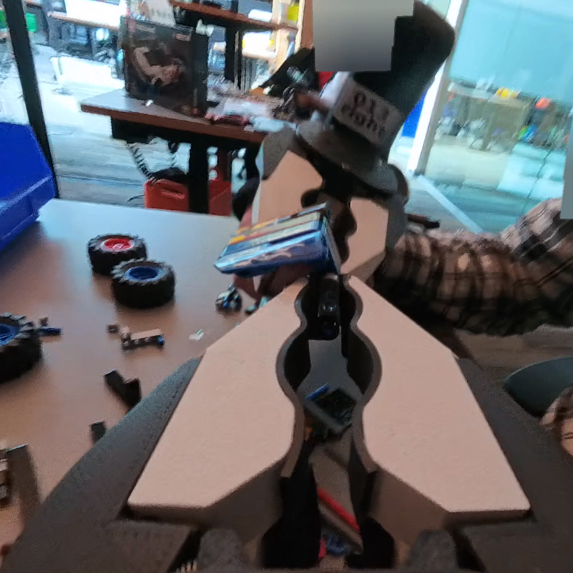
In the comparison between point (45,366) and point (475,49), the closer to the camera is point (45,366).
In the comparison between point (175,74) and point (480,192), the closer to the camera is point (175,74).
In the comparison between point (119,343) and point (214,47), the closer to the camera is point (119,343).
